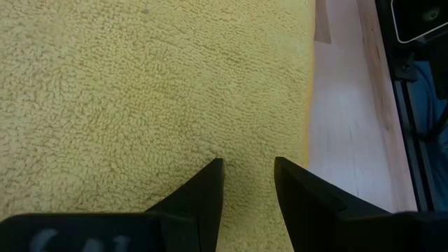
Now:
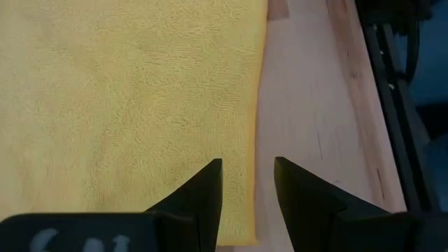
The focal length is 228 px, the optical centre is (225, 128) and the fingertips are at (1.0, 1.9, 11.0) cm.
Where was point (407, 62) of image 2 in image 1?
[428, 126]
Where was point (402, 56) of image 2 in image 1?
[423, 119]
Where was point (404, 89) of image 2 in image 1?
[424, 150]
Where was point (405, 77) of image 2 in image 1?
[424, 139]
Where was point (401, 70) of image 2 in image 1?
[422, 132]
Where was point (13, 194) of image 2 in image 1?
out of view
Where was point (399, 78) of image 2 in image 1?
[420, 139]
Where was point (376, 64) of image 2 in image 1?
[403, 121]
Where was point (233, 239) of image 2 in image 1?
out of view
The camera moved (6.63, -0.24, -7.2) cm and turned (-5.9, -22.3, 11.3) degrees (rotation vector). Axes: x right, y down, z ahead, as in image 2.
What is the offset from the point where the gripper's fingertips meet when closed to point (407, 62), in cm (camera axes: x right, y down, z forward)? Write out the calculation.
Same point in image 1: (428, 126)
Lens distortion: small
With the camera's turn undone = (428, 126) rotated by (5.9, 22.3, -11.3) degrees = (689, 10)
Disparity in x = 689 − 407 = 282 px
Pixels from centre = 689 − 225 = 464 px
Depth = (focal length × move right − pixels from centre × move ahead) / disparity = (228 × 6.63 − 464 × (-7.2)) / 282 = (1511.64 − (-3340.8)) / 282 = 4852.44 / 282 = 17.2 cm
Right of the camera ≈ 14.0 cm
Down from the camera ≈ -5.0 cm
From the fingertips = (right, down, depth) − fingertips = (14.0, -5.0, 17.2) − (1.0, 1.9, 11.0) = (13.0, -6.9, 6.2) cm
Would closing now pinch that exact spot? no
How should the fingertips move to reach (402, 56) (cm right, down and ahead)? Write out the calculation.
Same point in image 1: (423, 119)
Lens distortion: small
With the camera's turn undone = (423, 119) rotated by (5.9, 22.3, -11.3) degrees = (673, 1)
Disparity in x = 673 − 402 = 271 px
Pixels from centre = 673 − 225 = 448 px
Depth = (focal length × move right − pixels from centre × move ahead) / disparity = (228 × 6.63 − 448 × (-7.2)) / 271 = (1511.64 − (-3225.6)) / 271 = 4737.24 / 271 = 17.5 cm
Right of the camera ≈ 13.8 cm
Down from the camera ≈ -5.6 cm
From the fingertips = (right, down, depth) − fingertips = (13.8, -5.6, 17.5) − (1.0, 1.9, 11.0) = (12.8, -7.5, 6.5) cm
Would closing now pinch that exact spot? no
